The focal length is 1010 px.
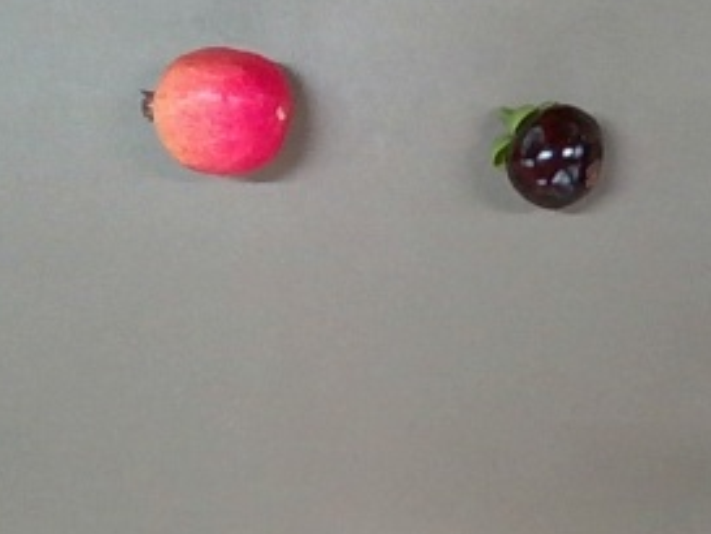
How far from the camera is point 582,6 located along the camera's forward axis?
0.61 m

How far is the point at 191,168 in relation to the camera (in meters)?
0.61

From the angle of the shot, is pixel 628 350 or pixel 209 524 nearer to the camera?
pixel 628 350

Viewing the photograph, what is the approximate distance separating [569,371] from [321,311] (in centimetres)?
16.4

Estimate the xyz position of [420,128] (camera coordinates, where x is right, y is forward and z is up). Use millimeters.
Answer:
(42, 635, 86)

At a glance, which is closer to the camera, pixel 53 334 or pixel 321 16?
pixel 321 16

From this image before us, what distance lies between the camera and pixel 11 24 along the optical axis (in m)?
0.67

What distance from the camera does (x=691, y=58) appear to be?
1.971 feet

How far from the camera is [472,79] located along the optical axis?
24.63 inches

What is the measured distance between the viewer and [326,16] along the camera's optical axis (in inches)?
25.10

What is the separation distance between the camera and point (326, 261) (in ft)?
2.15

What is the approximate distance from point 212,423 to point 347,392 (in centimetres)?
9.4

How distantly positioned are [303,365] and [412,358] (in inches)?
2.83

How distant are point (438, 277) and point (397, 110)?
0.11 metres

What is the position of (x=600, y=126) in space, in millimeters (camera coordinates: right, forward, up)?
(152, 616, 87)

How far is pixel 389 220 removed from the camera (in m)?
0.65

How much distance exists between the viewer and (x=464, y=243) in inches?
25.11

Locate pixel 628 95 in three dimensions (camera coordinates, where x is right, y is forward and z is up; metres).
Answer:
(0.169, 0.609, 0.106)

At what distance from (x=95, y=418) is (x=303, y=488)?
147mm

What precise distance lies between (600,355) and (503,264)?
85 millimetres
